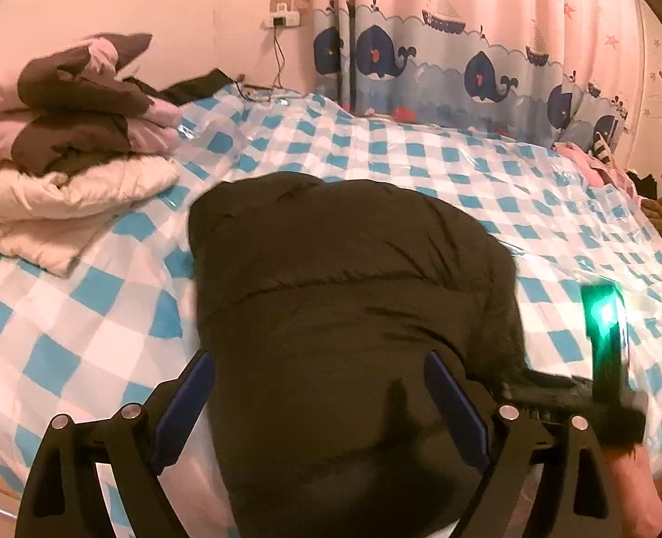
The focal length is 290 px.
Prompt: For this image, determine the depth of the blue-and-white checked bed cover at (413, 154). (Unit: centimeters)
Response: Roughly 76.5 centimeters.

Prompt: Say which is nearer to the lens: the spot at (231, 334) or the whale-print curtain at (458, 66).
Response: That would be the spot at (231, 334).

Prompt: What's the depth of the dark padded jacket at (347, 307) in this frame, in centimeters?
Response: Looks like 15.7 centimeters.

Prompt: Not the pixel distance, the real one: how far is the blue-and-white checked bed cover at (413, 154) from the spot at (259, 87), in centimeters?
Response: Somewhere around 65.8 centimeters.

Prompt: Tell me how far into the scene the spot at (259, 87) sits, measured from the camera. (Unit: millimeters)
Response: Estimated at 933 millimeters.

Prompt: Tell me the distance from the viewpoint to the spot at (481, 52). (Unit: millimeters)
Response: Looks like 798 millimeters.

